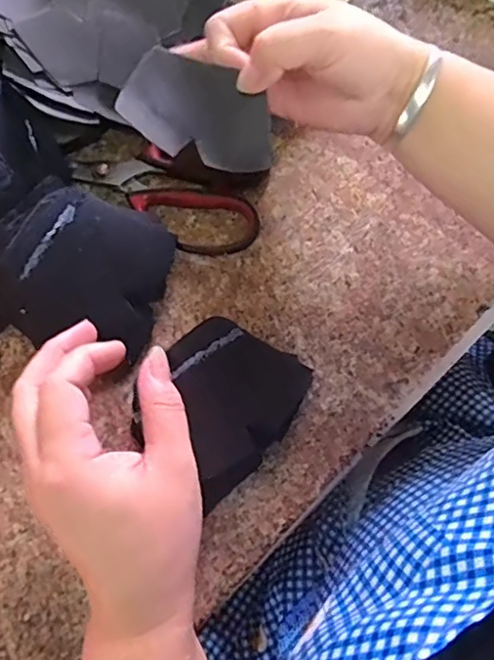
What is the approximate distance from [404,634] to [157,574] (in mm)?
105

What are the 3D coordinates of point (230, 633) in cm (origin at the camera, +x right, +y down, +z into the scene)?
(-1.2, 22.1, 42.0)

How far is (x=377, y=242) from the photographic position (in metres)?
0.393

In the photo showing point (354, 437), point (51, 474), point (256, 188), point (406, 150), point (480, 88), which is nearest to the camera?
point (51, 474)

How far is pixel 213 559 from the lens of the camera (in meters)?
0.352

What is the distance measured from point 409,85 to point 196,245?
0.560 ft

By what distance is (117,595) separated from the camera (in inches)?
9.63

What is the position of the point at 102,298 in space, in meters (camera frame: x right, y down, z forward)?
(-0.094, -0.020, 0.366)

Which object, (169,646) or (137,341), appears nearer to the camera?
(169,646)

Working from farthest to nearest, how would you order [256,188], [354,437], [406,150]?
[256,188], [354,437], [406,150]

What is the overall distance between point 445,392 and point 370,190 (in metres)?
0.185

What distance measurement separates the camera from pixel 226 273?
392mm

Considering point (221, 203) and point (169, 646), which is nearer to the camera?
point (169, 646)

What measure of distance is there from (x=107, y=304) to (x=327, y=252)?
154 millimetres

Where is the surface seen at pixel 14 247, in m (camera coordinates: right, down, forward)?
(-0.145, -0.051, 0.350)

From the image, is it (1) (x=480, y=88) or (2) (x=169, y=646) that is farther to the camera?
(1) (x=480, y=88)

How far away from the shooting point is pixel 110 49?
15.05 inches

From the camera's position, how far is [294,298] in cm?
38.7

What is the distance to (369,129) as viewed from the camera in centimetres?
32.8

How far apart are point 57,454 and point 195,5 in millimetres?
353

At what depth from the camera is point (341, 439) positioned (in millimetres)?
364

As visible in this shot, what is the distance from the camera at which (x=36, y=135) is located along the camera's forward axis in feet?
1.234

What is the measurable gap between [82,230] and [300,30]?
0.574 feet
